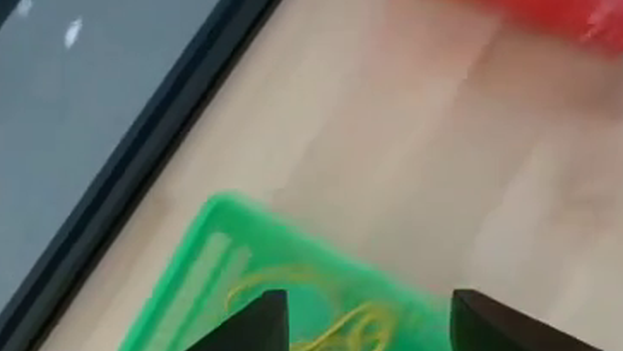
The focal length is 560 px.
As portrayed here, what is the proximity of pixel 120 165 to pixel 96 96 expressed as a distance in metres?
1.116

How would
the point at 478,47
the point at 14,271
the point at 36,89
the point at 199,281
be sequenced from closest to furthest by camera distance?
the point at 199,281 < the point at 478,47 < the point at 14,271 < the point at 36,89

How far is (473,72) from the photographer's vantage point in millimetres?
291

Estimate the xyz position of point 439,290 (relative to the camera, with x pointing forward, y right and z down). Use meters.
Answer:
(0.262, 0.061, 0.055)

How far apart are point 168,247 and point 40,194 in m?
1.126

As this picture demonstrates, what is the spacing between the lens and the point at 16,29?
56.17 inches

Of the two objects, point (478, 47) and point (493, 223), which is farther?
point (478, 47)

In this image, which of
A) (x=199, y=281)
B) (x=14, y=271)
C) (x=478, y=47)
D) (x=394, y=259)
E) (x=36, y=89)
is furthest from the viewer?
(x=36, y=89)

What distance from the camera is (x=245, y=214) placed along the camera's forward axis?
23.6 cm

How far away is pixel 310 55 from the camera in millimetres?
312

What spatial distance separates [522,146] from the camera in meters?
0.275

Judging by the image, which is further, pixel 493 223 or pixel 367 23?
pixel 367 23

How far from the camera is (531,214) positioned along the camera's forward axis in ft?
0.867

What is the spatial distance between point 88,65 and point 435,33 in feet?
4.006

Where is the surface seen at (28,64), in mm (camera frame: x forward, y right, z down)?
(1390, -691, -269)

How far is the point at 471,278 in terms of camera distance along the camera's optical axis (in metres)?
0.261

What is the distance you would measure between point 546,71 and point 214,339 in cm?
25.5

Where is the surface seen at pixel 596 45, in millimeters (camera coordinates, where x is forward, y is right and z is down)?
(281, 143, -65)

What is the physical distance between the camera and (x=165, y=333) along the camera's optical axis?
24.2cm

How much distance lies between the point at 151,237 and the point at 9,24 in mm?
1382

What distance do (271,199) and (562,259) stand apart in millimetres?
146

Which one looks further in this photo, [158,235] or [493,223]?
[158,235]

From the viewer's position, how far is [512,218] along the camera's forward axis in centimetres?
26.5
